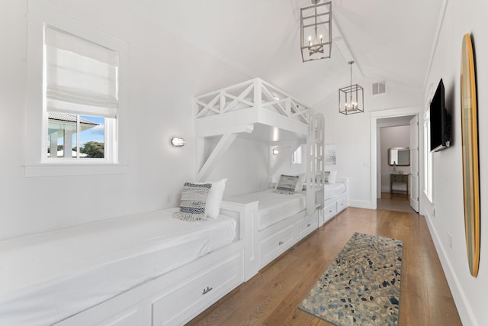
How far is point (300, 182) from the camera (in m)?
4.58
